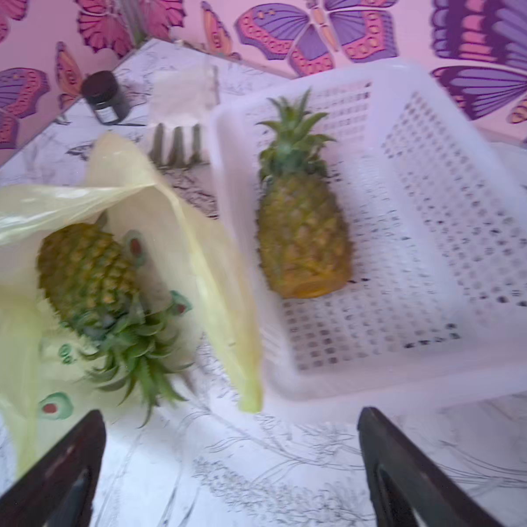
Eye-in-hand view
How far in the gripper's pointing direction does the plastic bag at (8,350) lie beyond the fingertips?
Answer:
5.3 inches
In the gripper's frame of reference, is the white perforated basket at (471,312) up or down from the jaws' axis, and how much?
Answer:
3.9 inches down
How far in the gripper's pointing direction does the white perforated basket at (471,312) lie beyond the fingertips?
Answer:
7.7 inches
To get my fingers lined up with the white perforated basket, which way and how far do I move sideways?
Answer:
9.9 inches right
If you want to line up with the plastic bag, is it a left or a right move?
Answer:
left
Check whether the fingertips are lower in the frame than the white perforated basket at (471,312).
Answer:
yes
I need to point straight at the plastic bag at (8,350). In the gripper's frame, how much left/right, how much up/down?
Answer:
7.8 inches left and 3.8 inches down
